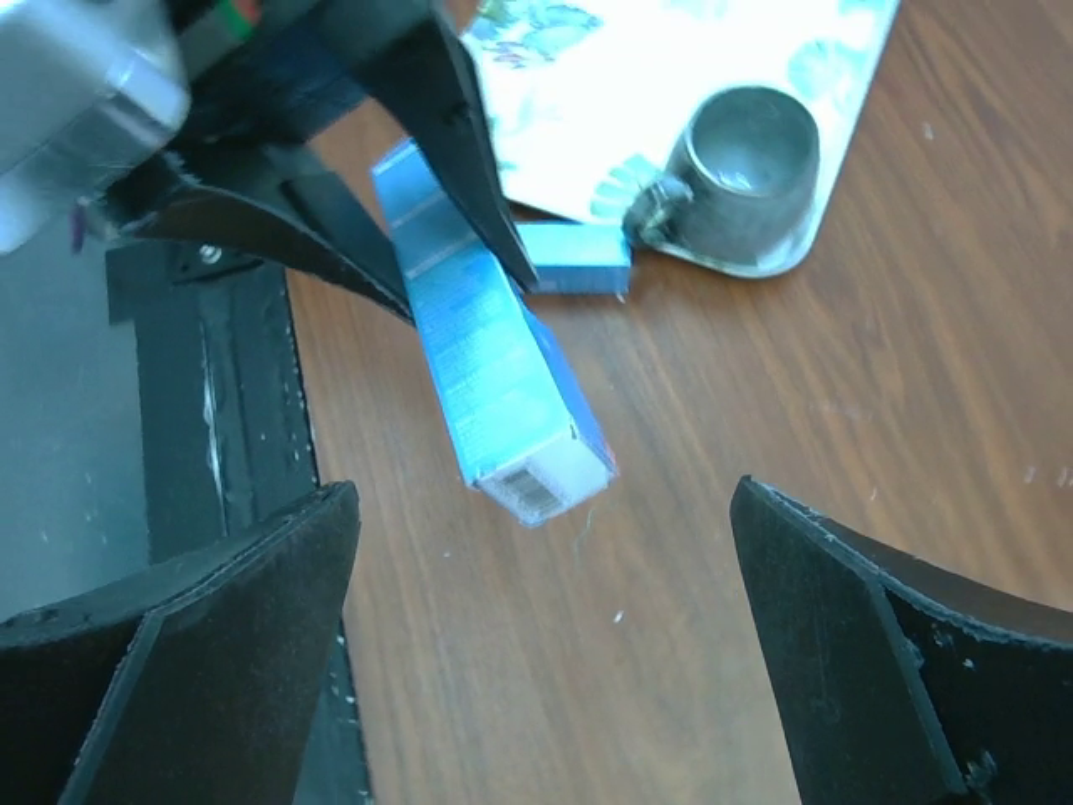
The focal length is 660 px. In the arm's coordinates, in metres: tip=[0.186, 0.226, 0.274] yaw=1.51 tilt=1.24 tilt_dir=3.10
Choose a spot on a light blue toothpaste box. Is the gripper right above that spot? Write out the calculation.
Light blue toothpaste box: pixel (530, 448)
Where the gripper would land: (553, 528)
Offset right in the image: about -0.004 m
Offset up in the image: about 0.016 m
Image right, in the arm's axes = (cos(yaw), sin(yaw)) = (cos(1.51), sin(1.51)) = (0.061, 0.998)
Image up, in the arm's axes = (-sin(yaw), cos(yaw)) = (-0.998, 0.061)
Move = offset right * image right + offset up * image up = -0.004 * (0.061, 0.998) + 0.016 * (-0.998, 0.061) = (-0.016, -0.003) m
Goal = tip + move = (0.186, 0.226) + (-0.016, -0.003) = (0.170, 0.223) m
Distance to move = sqrt((-0.016)^2 + (-0.003)^2) = 0.016 m
Lined up (within 0.02 m)? 0.016 < 0.02, so yes
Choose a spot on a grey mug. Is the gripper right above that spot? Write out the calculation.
Grey mug: pixel (731, 193)
Where the gripper would land: (553, 528)
Offset right in the image: about 0.098 m
Offset up in the image: about 0.218 m
Image right, in the arm's axes = (cos(yaw), sin(yaw)) = (cos(1.51), sin(1.51)) = (0.061, 0.998)
Image up, in the arm's axes = (-sin(yaw), cos(yaw)) = (-0.998, 0.061)
Move = offset right * image right + offset up * image up = 0.098 * (0.061, 0.998) + 0.218 * (-0.998, 0.061) = (-0.212, 0.111) m
Goal = tip + move = (0.186, 0.226) + (-0.212, 0.111) = (-0.026, 0.337) m
Distance to move = sqrt((-0.212)^2 + 0.111^2) = 0.239 m
Lined up (within 0.02 m)? 0.239 >= 0.02, so no
